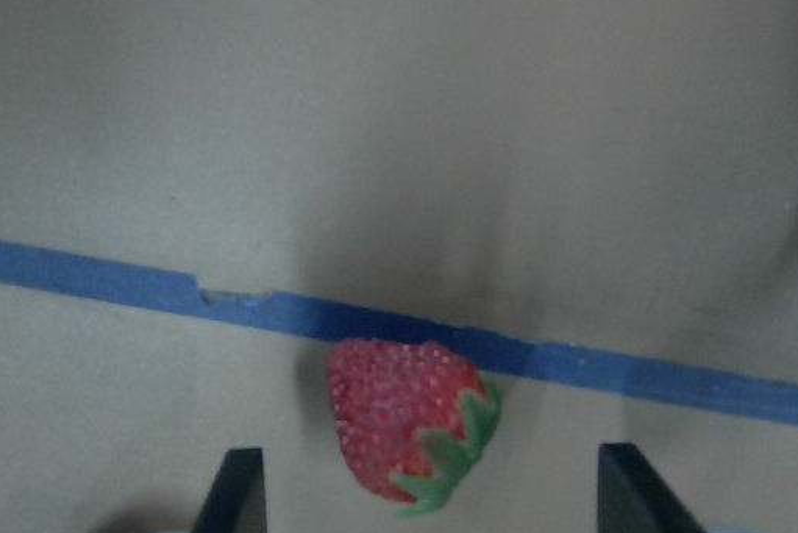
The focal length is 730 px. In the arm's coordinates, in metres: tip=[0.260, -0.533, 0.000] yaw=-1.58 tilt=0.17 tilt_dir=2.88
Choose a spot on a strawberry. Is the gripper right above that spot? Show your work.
Strawberry: at (414, 410)
Where the gripper would land: (428, 467)
Offset right in the image: about -0.003 m
Offset up in the image: about 0.029 m
Image right, in the arm's axes = (cos(yaw), sin(yaw)) = (cos(-1.58), sin(-1.58)) = (-0.009, -1.000)
Image up, in the arm's axes = (-sin(yaw), cos(yaw)) = (1.000, -0.009)
Move = offset right * image right + offset up * image up = -0.003 * (-0.009, -1.000) + 0.029 * (1.000, -0.009) = (0.029, 0.003) m
New position = tip + move = (0.260, -0.533) + (0.029, 0.003) = (0.289, -0.530) m
Length of the move = sqrt(0.029^2 + 0.003^2) = 0.029 m
Lined up (within 0.02 m)? 0.029 >= 0.02, so no
